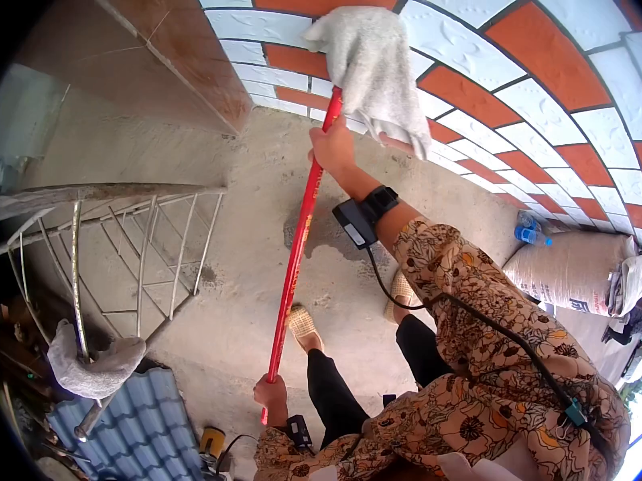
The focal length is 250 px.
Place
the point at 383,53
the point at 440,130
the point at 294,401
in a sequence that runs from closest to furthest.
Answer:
1. the point at 383,53
2. the point at 440,130
3. the point at 294,401

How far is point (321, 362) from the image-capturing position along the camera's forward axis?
0.718 meters

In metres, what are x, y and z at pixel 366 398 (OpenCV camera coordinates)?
(0.228, 0.841, 1.097)

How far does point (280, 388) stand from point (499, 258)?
3.714ft

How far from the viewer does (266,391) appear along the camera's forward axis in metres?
0.469

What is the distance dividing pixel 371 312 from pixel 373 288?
10.6 centimetres

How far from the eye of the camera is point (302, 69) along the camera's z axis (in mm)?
448

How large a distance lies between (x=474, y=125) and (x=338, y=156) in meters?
0.359

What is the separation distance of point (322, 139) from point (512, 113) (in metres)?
0.367

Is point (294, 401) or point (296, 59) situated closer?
point (296, 59)

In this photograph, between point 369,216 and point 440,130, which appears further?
point 440,130

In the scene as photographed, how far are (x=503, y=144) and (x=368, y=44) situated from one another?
1.456 ft

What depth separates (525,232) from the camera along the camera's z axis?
35.28 inches

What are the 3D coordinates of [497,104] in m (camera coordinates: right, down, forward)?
(0.319, -0.256, 0.315)

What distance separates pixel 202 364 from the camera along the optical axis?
1022 millimetres

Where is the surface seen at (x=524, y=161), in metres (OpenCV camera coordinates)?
(0.551, -0.224, 0.475)

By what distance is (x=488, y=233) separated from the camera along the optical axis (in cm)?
96.4

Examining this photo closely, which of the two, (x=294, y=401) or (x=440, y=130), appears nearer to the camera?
(x=440, y=130)

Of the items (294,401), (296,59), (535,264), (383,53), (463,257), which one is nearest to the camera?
(463,257)

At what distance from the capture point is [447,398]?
0.573ft

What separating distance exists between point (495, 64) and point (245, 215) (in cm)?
83.3

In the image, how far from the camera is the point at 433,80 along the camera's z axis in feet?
1.110

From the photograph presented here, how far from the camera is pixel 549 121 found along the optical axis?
0.838ft
